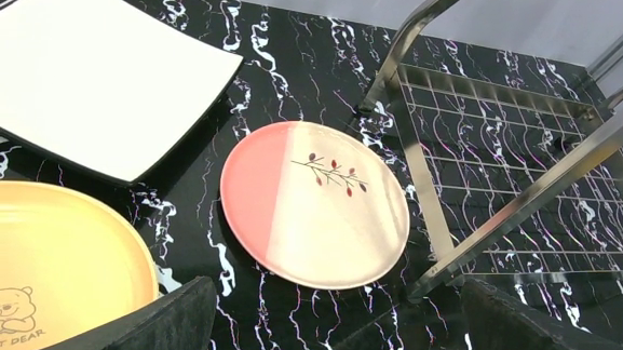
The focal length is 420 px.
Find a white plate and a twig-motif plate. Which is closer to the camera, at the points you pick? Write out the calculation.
White plate: pixel (106, 86), depth ≈ 40.7 cm
Twig-motif plate: pixel (315, 207), depth ≈ 44.9 cm
Comparison: 40.7 < 44.9
Closer to the camera: white plate
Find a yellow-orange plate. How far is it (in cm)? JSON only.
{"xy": [78, 270], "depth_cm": 32.8}
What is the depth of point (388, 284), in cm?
44.5
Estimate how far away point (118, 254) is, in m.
0.340
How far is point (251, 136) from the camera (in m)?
0.454
